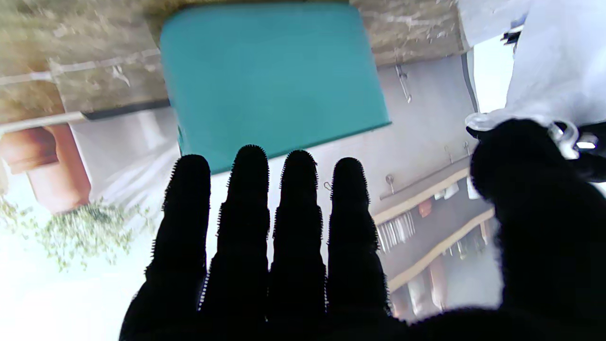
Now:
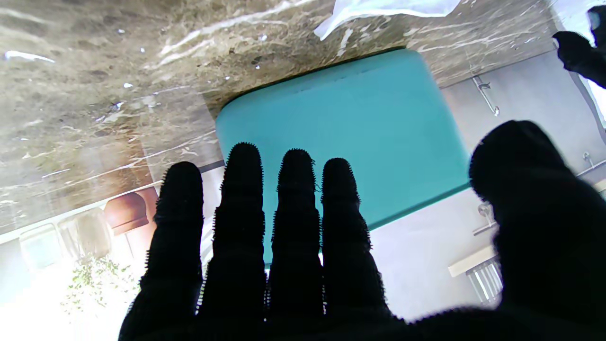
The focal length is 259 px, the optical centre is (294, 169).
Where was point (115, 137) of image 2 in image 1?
[39, 21]
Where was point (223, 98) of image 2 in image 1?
[173, 3]
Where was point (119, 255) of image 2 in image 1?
[17, 196]
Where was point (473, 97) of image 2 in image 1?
[394, 83]
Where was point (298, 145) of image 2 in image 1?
[245, 65]
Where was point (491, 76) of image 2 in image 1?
[409, 67]
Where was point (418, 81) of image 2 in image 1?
[354, 34]
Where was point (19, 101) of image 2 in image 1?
out of view
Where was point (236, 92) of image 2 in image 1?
[187, 0]
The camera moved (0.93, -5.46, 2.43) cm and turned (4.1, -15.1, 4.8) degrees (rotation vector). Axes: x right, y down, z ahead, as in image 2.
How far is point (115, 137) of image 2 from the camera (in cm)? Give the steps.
Match in image 1: (39, 21)
Lens distortion: too large to triangulate
Estimated depth ≈ 22.0 cm
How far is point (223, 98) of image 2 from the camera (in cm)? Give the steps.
Match in image 1: (173, 3)
Lens distortion: small
Corrected for the turn = (173, 3) rotated by (-4.1, 15.1, -4.8) degrees = (241, 47)
Parallax in y = 47 - 98 = -51 px
Pixels from centre = 47 - 169 = -122 px
Depth = (focal length × move down - pixels from centre × move ahead) / parallax = (259 × (-5.46) - (-122) × 2.43) / (-51) = (-1414.14 - (-296.46)) / (-51) = -1117.68 / (-51) = 21.9 cm
